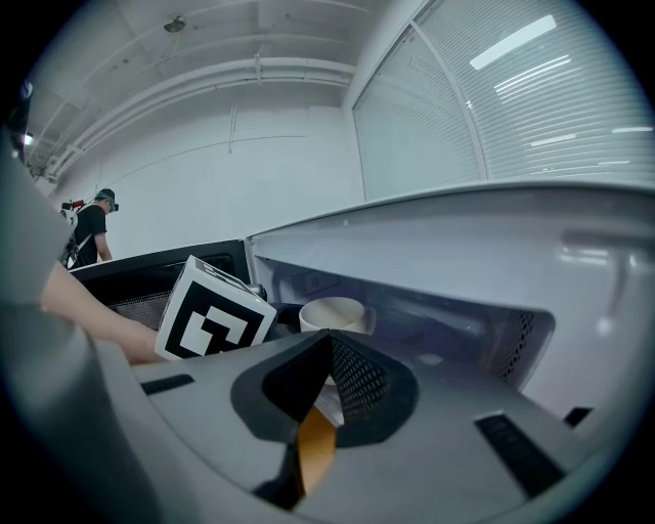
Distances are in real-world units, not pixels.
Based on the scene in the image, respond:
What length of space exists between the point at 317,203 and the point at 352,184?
469mm

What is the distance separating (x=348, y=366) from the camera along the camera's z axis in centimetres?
8.2

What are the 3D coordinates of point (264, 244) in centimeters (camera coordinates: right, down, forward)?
(-7.8, -1.8, 18.0)

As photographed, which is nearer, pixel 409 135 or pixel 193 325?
pixel 193 325

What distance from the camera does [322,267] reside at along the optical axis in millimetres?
94

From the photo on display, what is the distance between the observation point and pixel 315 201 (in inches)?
66.63

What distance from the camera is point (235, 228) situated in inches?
60.41

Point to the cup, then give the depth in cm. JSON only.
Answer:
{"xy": [333, 312], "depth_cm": 21.9}

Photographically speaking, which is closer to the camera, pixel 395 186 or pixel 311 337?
pixel 311 337

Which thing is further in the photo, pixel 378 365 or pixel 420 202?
pixel 378 365

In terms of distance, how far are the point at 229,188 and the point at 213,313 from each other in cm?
191.1

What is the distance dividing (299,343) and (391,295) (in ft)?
1.156

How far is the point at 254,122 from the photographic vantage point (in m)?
1.416

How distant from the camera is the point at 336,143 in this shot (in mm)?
1658

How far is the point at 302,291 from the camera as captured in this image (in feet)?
1.095

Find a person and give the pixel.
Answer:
(92,231)

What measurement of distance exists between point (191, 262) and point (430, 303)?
40.8 cm

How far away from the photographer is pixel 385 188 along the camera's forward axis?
1219 millimetres

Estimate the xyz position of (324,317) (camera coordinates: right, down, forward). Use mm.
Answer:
(-6, 85, 215)
